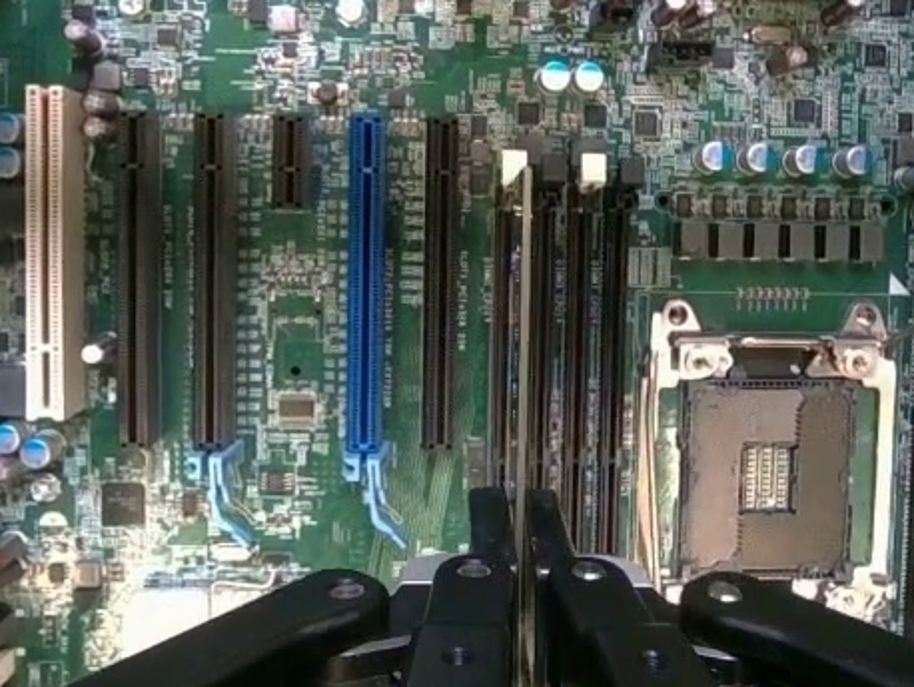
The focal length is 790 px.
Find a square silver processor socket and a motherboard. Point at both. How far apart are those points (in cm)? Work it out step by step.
Square silver processor socket: at (777, 464), depth ≈ 22.5 cm
Motherboard: at (298, 364), depth ≈ 21.8 cm
Difference across the image ≈ 13.9 cm
Depth difference = 22.5 - 21.8 = 0.7 cm
Distance = √(difference across the image² + depth difference²) = √(13.9² + 0.7²) = 13.9 cm
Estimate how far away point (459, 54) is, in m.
0.217
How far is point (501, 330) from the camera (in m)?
0.219
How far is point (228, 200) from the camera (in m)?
0.210
